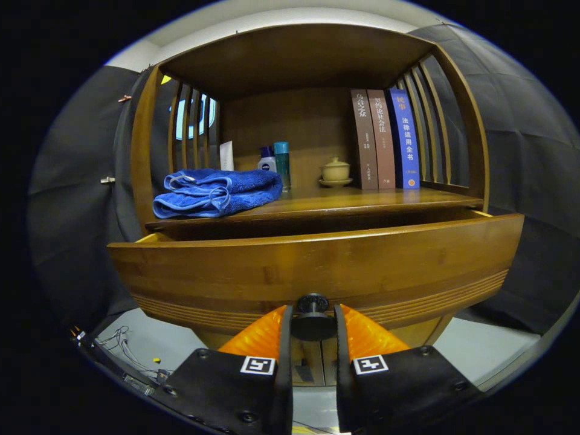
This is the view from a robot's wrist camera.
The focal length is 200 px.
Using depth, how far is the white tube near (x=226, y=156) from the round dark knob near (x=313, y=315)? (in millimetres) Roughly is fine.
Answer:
My estimate is 485 millimeters.
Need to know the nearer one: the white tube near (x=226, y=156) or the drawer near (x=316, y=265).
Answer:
The drawer.
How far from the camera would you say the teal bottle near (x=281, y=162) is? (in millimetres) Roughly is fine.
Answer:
It's roughly 466 millimeters from the lens.
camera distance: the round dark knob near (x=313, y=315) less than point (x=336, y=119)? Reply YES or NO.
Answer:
YES
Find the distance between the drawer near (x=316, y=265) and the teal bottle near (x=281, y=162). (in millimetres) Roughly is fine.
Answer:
roughly 381 millimeters
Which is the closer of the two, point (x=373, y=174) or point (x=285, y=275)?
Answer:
Point (x=285, y=275) sits closer.
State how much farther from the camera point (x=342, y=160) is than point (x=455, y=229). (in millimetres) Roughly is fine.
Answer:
394 millimeters behind.
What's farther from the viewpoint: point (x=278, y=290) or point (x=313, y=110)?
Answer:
Point (x=313, y=110) is deeper.
